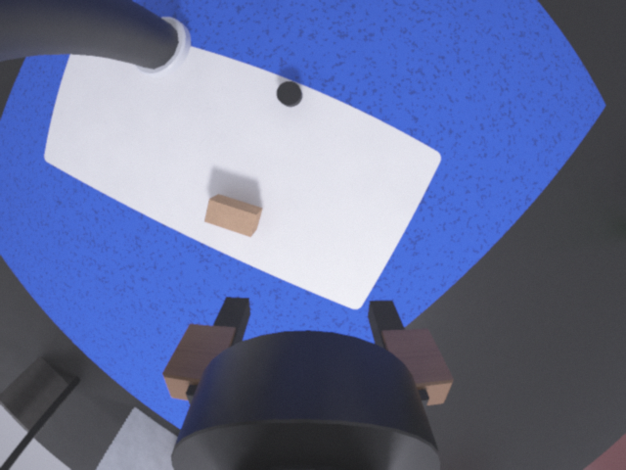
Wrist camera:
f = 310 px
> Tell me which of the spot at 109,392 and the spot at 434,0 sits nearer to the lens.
The spot at 434,0
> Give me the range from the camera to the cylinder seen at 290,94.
About 0.343 meters
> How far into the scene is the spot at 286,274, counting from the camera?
About 0.437 meters
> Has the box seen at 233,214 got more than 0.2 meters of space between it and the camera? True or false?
True
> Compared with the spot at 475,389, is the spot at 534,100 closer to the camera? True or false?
True
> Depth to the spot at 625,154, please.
About 0.879 meters
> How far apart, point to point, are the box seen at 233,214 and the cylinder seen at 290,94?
About 0.165 meters
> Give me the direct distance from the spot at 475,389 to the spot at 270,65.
About 1.642 meters
